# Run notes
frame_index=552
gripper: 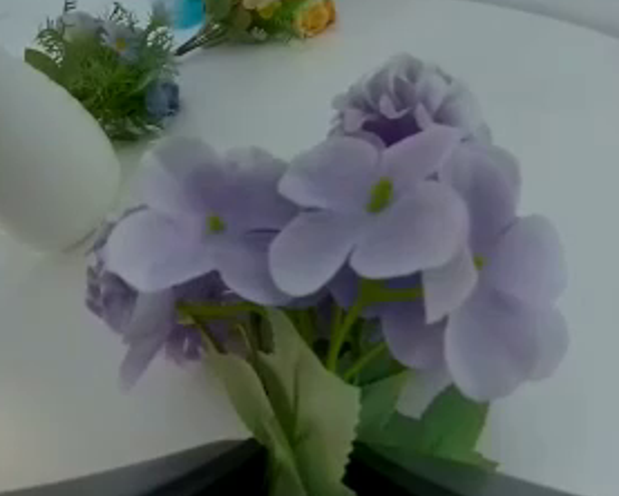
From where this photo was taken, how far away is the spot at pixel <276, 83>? 11.1 inches.
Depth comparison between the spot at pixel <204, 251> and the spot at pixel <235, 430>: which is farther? The spot at pixel <235, 430>.
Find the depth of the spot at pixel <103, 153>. 8.4 inches.
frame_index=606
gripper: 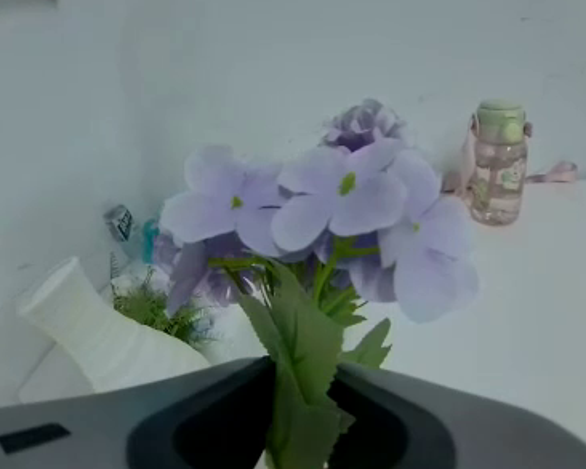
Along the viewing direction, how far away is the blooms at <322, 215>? 3.5 inches.
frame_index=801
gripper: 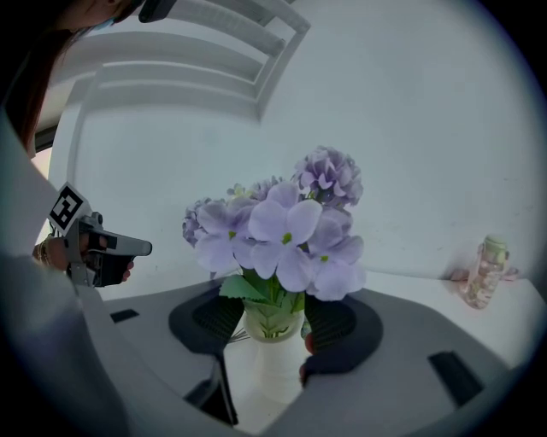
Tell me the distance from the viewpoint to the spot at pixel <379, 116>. 11.3 inches.
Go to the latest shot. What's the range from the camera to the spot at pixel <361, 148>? 14.3 inches.
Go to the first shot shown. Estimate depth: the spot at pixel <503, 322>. 3.3 inches.
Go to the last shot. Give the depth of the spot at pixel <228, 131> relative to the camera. 22.9 inches.
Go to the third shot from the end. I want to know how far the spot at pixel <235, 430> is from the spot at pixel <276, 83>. 10.5 inches.
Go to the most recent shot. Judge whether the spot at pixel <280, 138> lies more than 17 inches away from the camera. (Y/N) Y.
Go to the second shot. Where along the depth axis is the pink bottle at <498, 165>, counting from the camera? 10.4 inches.
